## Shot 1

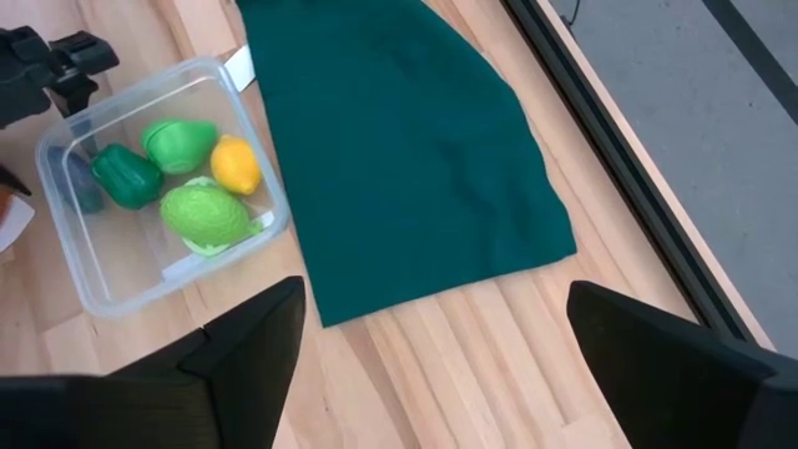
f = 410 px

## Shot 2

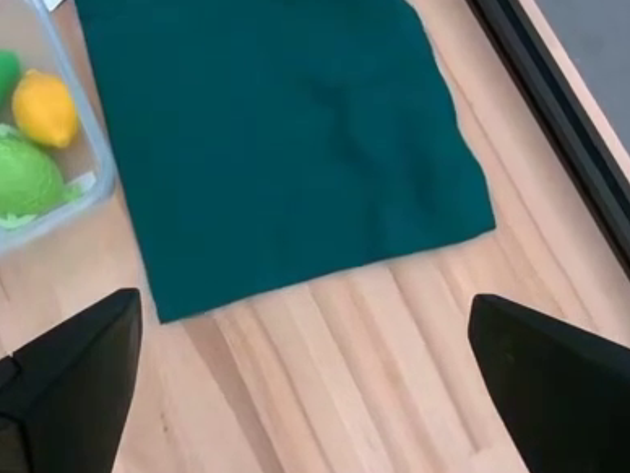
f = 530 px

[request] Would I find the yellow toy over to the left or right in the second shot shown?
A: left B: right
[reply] A
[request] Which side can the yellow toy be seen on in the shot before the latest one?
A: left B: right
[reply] A
